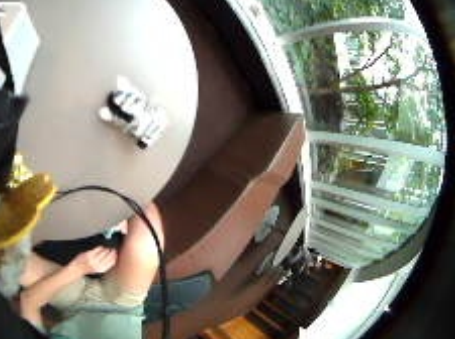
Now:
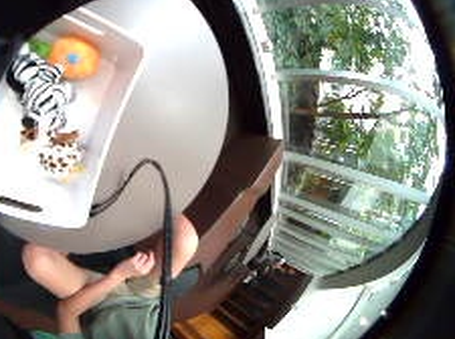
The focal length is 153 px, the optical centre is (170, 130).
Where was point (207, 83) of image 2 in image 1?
[154, 38]
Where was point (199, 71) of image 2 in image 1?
[140, 27]
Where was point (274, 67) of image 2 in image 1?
[273, 34]
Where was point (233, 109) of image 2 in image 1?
[236, 88]
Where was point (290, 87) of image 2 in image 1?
[298, 52]
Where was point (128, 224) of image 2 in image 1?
[75, 210]
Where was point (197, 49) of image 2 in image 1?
[135, 6]
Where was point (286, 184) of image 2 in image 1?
[318, 171]
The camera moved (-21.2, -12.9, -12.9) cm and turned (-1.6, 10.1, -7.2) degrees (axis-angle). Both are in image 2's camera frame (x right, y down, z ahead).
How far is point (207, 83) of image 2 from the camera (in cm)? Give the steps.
Match in image 1: (154, 38)
Lens distortion: too large to triangulate
Depth ≈ 52.1 cm
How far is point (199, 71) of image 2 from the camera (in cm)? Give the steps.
Match in image 1: (140, 27)
Lens distortion: too large to triangulate
Depth ≈ 49.4 cm
